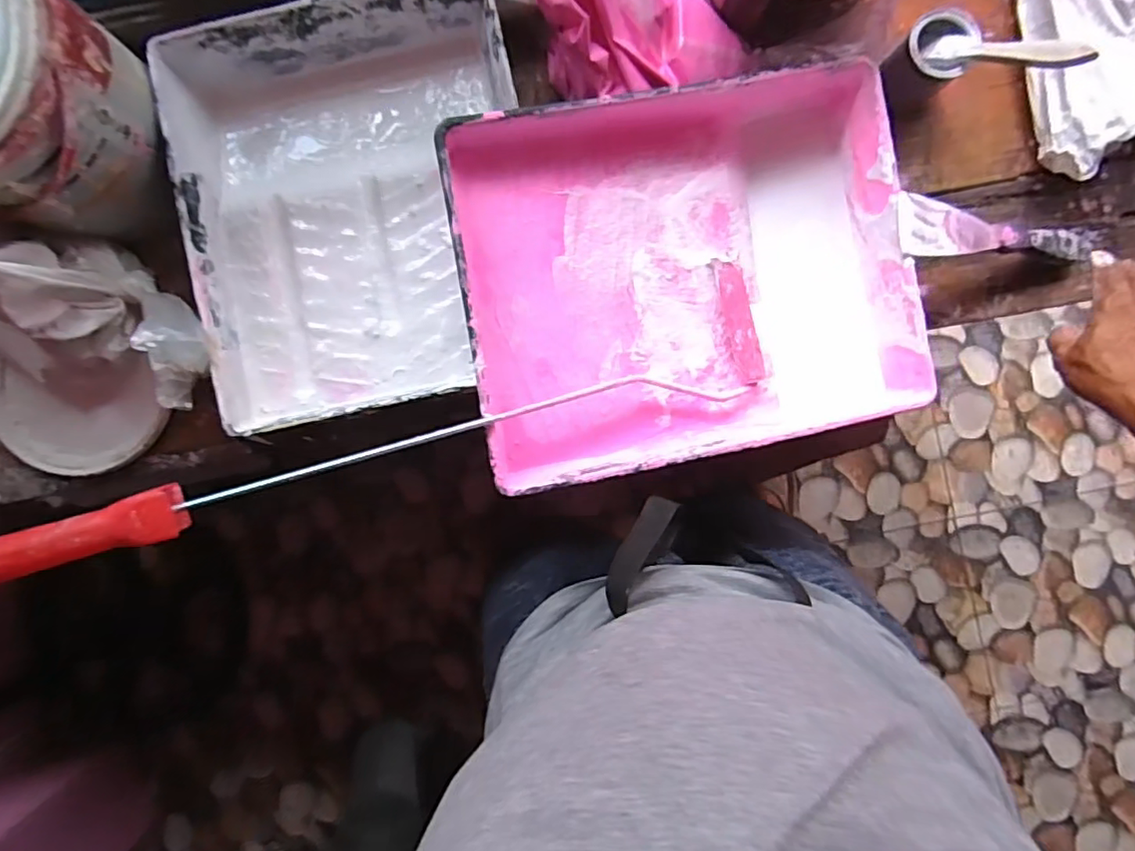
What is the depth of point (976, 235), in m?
0.505
